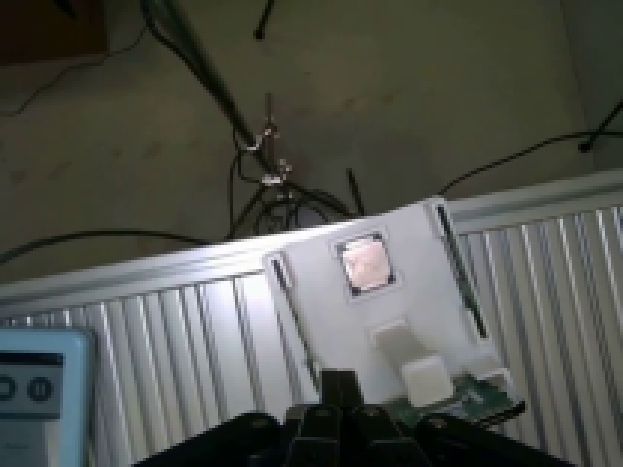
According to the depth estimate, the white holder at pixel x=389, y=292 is 15.2 in from the camera.
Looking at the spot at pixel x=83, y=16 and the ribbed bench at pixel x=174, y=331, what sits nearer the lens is the ribbed bench at pixel x=174, y=331.
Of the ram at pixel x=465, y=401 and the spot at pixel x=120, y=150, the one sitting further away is the spot at pixel x=120, y=150.
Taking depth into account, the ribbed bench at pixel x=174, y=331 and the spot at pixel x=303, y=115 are 40.2 in apart.
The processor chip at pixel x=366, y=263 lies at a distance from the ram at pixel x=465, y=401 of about 5.9 in.
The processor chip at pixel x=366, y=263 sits 14.8 in from the camera.
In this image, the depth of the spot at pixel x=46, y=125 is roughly 50.3 in.
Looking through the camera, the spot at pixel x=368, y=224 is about 15.2 in away.
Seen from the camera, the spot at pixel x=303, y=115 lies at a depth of 50.1 in.
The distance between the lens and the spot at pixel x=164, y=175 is 49.7 in.
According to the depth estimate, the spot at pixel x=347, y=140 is 49.8 in from the camera.
